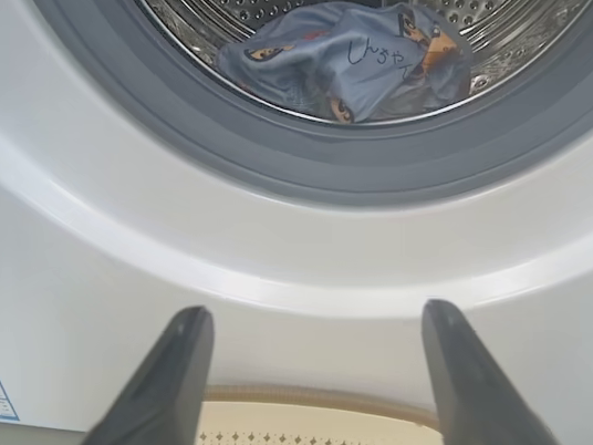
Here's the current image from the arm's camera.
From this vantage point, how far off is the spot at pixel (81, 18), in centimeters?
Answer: Roughly 26.2 cm from the viewpoint.
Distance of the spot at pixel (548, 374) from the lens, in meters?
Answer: Estimated at 0.379 m.
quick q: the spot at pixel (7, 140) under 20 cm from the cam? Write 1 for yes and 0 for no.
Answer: 0
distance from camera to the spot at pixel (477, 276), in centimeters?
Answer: Somewhere near 33.8 cm.
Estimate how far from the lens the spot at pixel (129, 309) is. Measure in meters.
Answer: The camera is 0.361 m from the spot at pixel (129, 309).
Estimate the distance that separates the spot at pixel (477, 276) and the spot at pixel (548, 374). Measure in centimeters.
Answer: The distance is about 10.9 cm.
